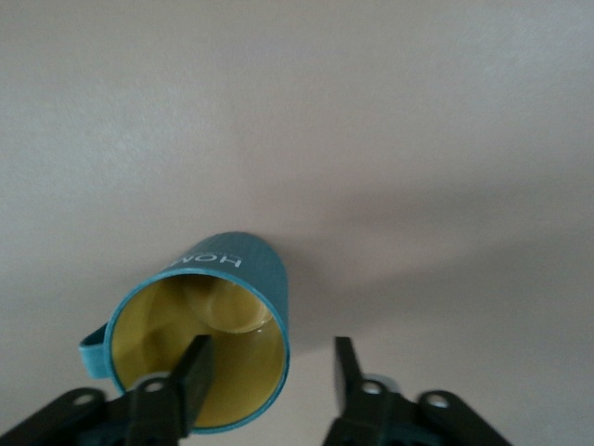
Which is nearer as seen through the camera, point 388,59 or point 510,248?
point 388,59

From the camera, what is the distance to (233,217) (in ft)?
0.807

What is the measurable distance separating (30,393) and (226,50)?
28.7cm

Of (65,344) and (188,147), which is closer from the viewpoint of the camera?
(188,147)

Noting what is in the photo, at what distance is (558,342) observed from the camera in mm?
266

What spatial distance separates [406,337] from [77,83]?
0.284 m

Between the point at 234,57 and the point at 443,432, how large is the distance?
0.224 meters

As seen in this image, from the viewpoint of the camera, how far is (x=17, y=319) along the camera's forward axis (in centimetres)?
25.7

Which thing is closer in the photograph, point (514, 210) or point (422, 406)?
point (422, 406)

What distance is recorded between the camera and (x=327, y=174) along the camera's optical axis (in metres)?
0.242

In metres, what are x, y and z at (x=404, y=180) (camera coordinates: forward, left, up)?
(0.243, -0.071, 0.030)

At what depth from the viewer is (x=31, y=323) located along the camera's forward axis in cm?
25.8

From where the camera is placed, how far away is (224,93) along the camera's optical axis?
0.232 metres

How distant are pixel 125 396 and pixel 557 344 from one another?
294 millimetres

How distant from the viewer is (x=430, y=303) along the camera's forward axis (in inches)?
10.20

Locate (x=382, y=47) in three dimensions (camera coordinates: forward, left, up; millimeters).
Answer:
(228, -53, 113)

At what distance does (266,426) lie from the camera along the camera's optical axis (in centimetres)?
27.5

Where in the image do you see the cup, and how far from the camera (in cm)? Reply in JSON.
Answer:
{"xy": [231, 270], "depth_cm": 17.0}
